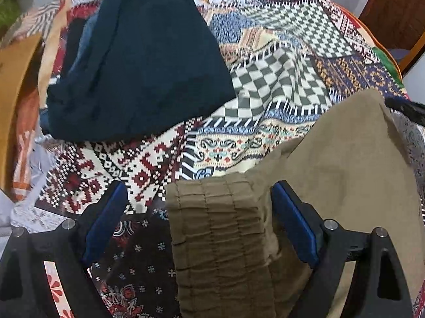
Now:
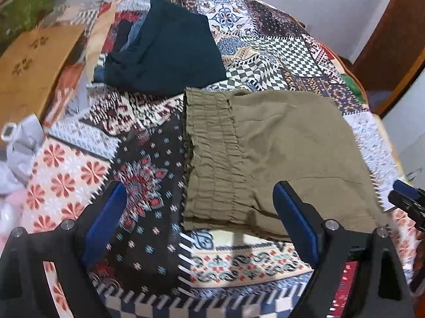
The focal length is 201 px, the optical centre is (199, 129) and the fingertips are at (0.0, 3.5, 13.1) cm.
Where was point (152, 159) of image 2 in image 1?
[137, 294]
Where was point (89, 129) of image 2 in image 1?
[50, 216]
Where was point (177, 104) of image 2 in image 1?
[159, 160]
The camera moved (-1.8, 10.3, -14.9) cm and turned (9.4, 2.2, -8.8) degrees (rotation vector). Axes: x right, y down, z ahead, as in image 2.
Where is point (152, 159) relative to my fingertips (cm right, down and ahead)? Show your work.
In image 1: (137, 294)
Lens distortion: too large to triangulate
Depth ≈ 24.0 cm
Right of the camera ≈ -5.8 cm
Down from the camera ≈ 3.8 cm
From the fingertips = (right, down, depth) - fingertips = (-5.8, 3.8, 24.0) - (0.0, 3.5, 13.1) = (-5.8, 0.3, 10.9) cm
Would closing now pinch that exact spot? no
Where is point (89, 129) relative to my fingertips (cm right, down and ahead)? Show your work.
In image 1: (50, 216)
Lens distortion: too large to triangulate
Depth ≈ 30.0 cm
Right of the camera ≈ -18.4 cm
Down from the camera ≈ 0.0 cm
From the fingertips = (right, down, depth) - fingertips = (-18.4, 0.0, 30.0) - (0.0, 3.5, 13.1) = (-18.4, -3.5, 16.9) cm
Would closing now pinch that exact spot? no
